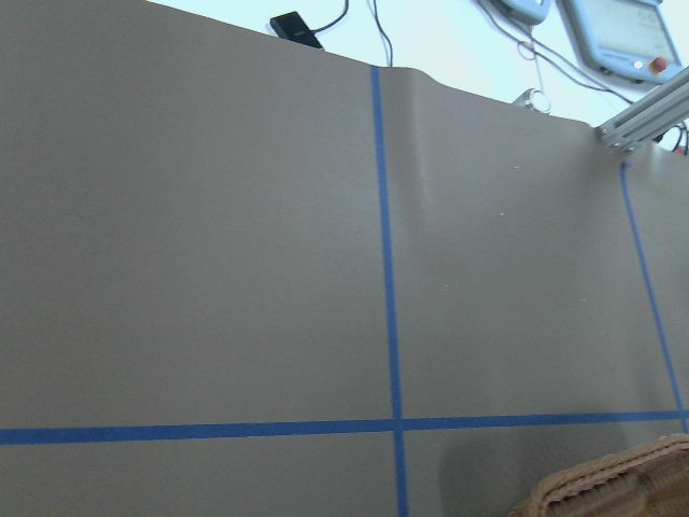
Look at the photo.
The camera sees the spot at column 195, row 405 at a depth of 39.8 cm.
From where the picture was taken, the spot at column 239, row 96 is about 51.5 cm away.
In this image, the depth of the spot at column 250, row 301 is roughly 44.8 cm.
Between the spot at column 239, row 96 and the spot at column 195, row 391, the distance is 29.7 cm.
